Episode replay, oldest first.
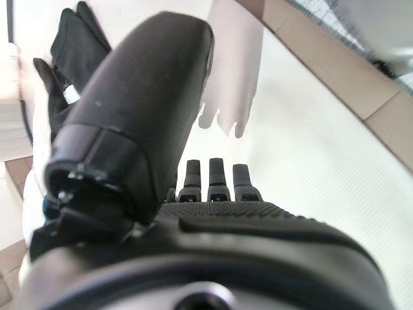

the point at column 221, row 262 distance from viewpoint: 5 centimetres
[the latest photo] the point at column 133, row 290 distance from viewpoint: 5 centimetres
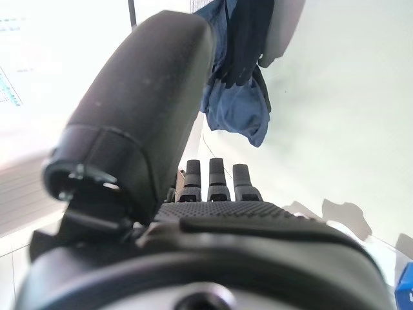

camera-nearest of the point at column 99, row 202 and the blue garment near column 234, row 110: the point at column 99, row 202
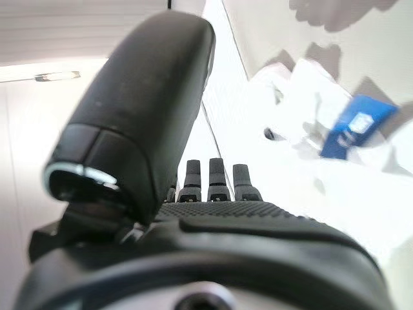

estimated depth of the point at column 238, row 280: 5 centimetres
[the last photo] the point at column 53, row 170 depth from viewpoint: 5 centimetres
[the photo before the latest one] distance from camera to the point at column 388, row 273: 32 centimetres
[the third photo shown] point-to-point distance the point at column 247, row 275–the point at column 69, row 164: 5 centimetres
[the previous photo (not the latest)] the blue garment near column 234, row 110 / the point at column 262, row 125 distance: 6 centimetres
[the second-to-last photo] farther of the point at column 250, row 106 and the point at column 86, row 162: the point at column 250, row 106
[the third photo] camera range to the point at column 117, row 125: 5 centimetres
